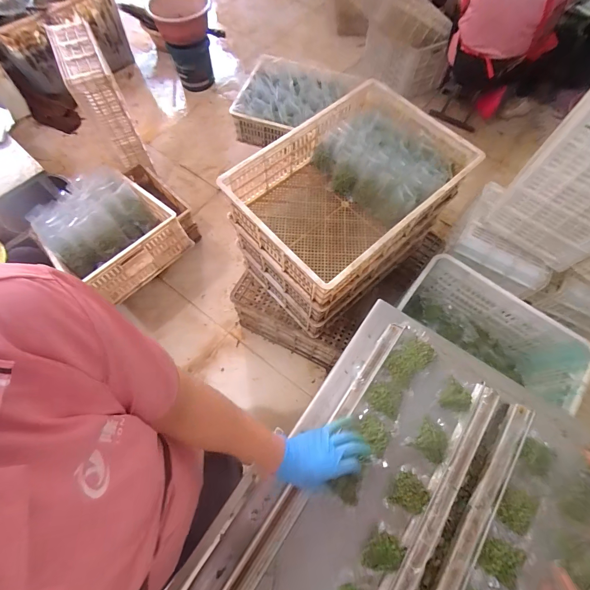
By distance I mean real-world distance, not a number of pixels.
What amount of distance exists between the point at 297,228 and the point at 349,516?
0.789 meters

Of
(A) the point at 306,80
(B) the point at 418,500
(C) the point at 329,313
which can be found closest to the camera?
(B) the point at 418,500

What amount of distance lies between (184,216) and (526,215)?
1.481 metres

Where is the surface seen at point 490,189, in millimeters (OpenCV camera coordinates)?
(749, -403, 1218)

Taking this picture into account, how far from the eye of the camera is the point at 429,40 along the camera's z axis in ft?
7.017

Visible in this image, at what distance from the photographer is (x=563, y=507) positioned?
1.897 feet

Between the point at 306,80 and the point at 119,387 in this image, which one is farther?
the point at 306,80

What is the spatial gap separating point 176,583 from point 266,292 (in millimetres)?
938

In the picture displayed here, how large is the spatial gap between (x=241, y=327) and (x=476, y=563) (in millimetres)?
1247

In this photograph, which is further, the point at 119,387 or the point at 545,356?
the point at 545,356

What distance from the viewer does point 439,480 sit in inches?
23.16

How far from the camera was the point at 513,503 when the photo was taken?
1.877ft

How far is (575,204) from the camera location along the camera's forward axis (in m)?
0.900

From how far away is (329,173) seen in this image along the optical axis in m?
1.077

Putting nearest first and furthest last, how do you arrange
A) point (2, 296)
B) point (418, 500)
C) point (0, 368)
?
point (0, 368) < point (2, 296) < point (418, 500)

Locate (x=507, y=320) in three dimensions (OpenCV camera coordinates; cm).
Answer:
(70.2, 8.4, 104.5)

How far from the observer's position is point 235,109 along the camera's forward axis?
1.520 m

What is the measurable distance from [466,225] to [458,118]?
1442 mm

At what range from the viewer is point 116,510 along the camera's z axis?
0.263 m

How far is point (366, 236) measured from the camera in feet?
3.346

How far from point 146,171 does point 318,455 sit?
1.744m

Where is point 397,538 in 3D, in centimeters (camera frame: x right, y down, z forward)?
(17.8, 42.2, 54.3)

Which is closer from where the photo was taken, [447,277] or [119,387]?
[119,387]
